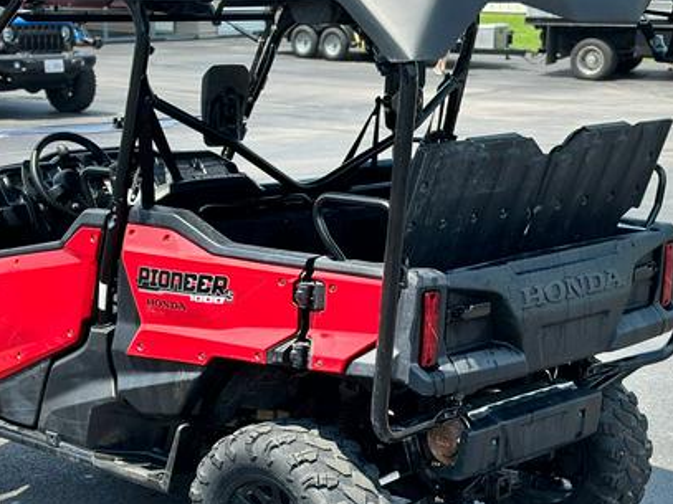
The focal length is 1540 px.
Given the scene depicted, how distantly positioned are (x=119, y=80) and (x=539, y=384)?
22.2 m

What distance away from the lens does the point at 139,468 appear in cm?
528

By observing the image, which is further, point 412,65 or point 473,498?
point 473,498

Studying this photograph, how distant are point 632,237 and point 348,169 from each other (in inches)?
46.5

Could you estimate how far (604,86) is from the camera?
26894mm

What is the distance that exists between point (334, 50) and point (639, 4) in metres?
27.3

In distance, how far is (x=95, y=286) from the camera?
5298 mm

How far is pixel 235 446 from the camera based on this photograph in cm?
481

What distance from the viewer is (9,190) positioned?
20.1 feet

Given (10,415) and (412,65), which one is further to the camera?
(10,415)

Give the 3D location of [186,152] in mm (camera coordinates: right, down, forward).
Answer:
(-564, -372, 5778)

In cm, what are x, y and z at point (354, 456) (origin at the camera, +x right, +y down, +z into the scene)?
(6, 63, 475)

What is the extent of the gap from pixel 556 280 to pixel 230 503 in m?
1.26

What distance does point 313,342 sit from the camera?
4.62 metres

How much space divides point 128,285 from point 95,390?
1.50ft

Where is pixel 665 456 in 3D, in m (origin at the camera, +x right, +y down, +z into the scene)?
(1.46, 0.91, 6.88)

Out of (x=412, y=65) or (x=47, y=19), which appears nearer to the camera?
(x=412, y=65)

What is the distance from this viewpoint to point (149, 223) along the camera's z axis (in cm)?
509

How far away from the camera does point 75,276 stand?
210 inches

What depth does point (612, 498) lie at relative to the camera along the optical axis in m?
5.64

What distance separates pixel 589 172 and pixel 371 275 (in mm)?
1090
